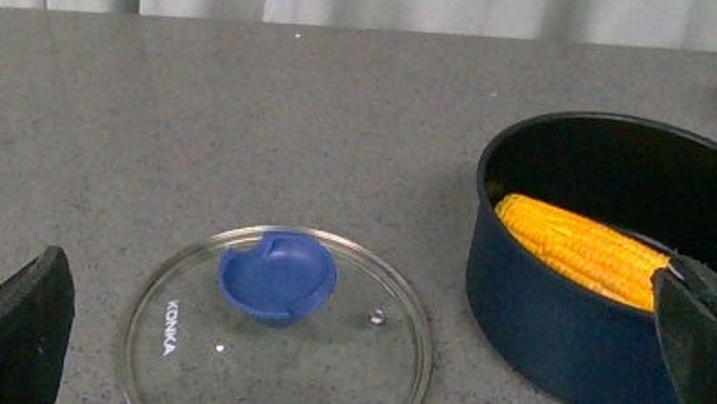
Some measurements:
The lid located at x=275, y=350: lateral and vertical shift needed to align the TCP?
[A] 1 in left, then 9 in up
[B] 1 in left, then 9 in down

B

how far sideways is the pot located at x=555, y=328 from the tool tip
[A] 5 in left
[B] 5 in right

B

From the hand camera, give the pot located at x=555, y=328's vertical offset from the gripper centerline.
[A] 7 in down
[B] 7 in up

A

